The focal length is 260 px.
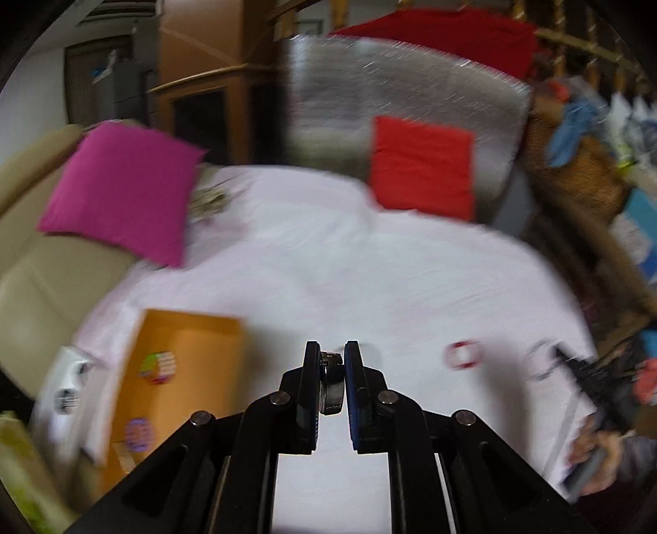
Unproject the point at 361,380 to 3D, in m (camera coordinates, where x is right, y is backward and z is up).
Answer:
(0.013, -0.089, -0.043)

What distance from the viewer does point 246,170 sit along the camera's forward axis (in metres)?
0.757

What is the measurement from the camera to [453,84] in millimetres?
699

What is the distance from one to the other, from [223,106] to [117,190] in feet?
1.757

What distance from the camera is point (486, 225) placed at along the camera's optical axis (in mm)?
1060

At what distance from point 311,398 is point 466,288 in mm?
538

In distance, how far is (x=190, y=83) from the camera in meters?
0.651

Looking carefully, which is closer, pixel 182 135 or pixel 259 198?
pixel 259 198

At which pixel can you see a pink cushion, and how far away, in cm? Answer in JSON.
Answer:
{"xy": [121, 189], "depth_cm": 40.4}

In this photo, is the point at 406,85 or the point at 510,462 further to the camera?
the point at 406,85

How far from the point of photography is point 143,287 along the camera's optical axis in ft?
1.581

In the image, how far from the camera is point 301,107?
89.0 centimetres

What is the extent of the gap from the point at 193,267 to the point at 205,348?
246 mm

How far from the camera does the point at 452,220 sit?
31.75 inches

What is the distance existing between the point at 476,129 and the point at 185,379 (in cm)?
119.9

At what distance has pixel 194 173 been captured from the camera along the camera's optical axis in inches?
24.25

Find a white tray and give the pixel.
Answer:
(65, 393)

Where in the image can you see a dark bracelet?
(332,387)

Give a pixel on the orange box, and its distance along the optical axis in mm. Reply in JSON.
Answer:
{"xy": [183, 372], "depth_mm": 336}

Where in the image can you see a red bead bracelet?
[464, 355]

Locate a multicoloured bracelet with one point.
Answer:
(158, 367)

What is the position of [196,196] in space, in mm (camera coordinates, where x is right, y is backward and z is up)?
(-358, -614, 197)
